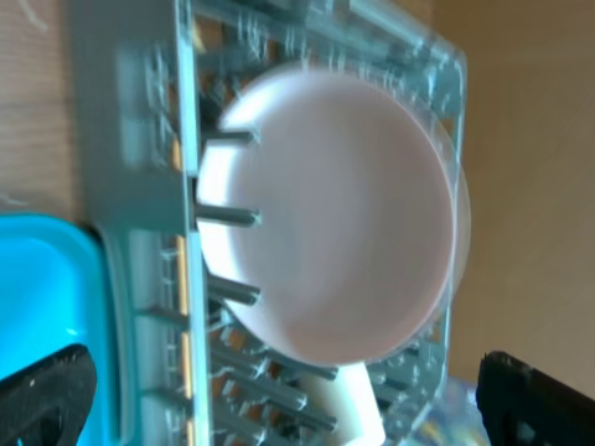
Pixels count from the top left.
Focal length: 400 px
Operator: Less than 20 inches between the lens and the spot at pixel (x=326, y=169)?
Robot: Yes.
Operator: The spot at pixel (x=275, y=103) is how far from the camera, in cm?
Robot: 26.4 centimeters.
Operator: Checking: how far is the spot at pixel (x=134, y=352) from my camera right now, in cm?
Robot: 24.8 centimeters.
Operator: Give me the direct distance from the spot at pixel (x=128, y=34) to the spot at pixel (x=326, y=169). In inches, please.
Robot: 5.6 inches.
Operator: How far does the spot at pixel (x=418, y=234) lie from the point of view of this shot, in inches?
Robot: 10.2 inches.
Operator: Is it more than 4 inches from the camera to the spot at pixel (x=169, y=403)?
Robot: Yes.
